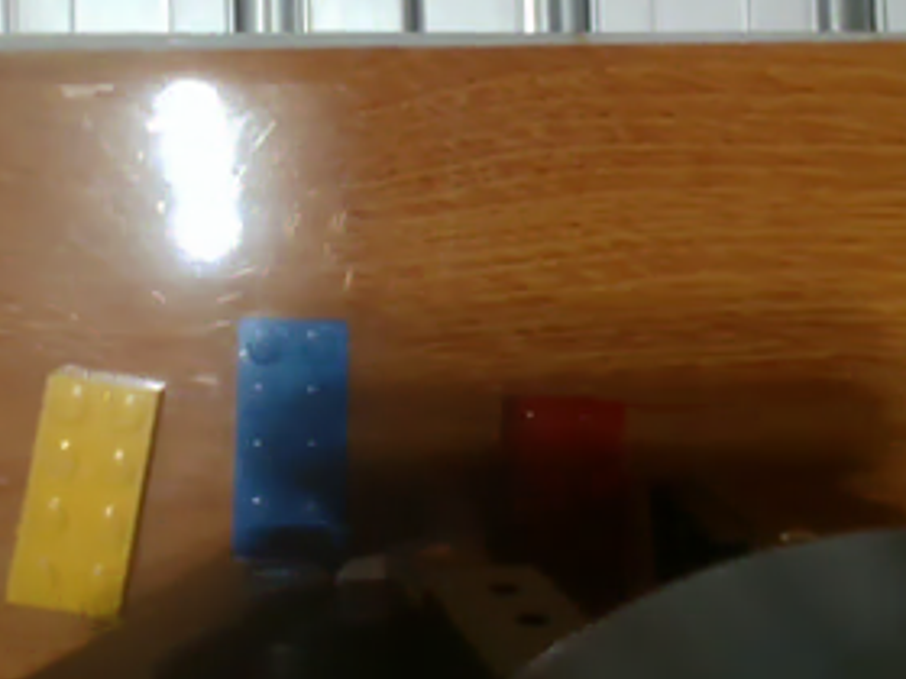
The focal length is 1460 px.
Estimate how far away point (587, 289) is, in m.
0.22
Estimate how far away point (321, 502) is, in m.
0.21
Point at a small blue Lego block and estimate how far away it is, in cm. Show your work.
Location: (289, 350)
Edge pixels: (237, 439), (347, 439)
Size in pixels = 347 - 237 = 110 px
Physical size ≈ 1.6 cm
Depth = focal length × physical size / size in pixels = 1460 × 1.6 / 110 = 21.2 cm
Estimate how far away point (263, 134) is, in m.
0.22
